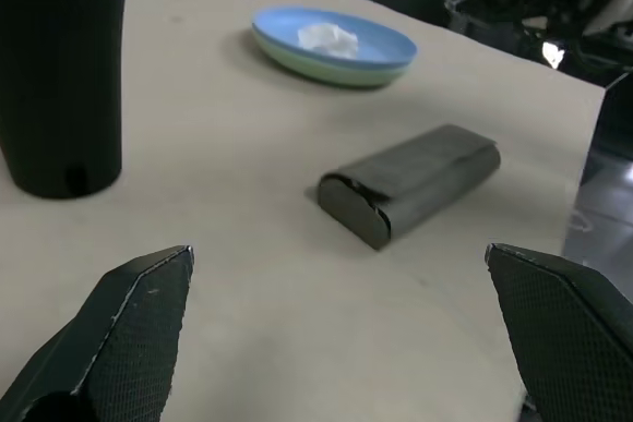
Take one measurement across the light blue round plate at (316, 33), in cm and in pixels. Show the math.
True size ≈ 17.2 cm
Edges: (255, 18), (413, 57)
Apparent size = √((413 − 255)² + (57 − 18)²) = 163 px
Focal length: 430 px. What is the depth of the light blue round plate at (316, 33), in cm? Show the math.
Depth = focal length × true size ÷ apparent size = 430 × 17.2 ÷ 163 = 45.4 cm
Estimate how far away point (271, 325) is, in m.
0.188
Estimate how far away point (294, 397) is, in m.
0.165
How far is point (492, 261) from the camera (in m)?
0.100
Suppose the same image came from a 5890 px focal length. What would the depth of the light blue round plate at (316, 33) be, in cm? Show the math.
Depth = focal length × true size ÷ apparent size = 5890 × 17.2 ÷ 163 = 621.5 cm
